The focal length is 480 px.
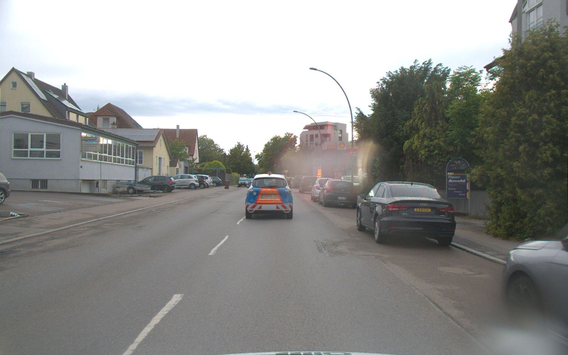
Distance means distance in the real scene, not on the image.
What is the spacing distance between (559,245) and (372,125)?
66.2 feet

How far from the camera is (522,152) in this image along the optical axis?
1135cm

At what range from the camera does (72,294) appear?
636cm

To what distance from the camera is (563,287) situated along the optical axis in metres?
3.99

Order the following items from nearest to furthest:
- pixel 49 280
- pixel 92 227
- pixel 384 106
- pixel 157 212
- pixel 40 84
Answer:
pixel 49 280 → pixel 92 227 → pixel 157 212 → pixel 384 106 → pixel 40 84

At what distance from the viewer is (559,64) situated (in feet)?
36.2

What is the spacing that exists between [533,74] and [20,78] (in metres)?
54.6

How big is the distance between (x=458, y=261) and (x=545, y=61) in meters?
5.84

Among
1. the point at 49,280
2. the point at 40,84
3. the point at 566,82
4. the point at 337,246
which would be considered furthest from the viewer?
the point at 40,84

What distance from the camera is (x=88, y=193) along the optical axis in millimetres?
29867

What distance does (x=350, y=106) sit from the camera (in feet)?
128

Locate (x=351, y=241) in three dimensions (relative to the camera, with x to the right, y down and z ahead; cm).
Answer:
(145, 149, 1114)

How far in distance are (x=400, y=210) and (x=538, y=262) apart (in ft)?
20.3

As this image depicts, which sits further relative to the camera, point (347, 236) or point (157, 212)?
point (157, 212)

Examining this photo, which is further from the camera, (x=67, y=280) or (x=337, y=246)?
(x=337, y=246)

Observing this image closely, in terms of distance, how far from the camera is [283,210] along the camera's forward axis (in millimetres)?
16313

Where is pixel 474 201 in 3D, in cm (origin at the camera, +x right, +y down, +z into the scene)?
(815, 111, 2094)

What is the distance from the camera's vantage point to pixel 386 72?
2685 centimetres

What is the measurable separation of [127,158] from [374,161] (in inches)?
960

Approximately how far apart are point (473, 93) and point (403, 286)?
49.7ft

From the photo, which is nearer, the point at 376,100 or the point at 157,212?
the point at 157,212

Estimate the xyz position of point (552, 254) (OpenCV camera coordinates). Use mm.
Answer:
(2310, 665, 4186)

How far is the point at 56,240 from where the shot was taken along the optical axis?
11.7 m
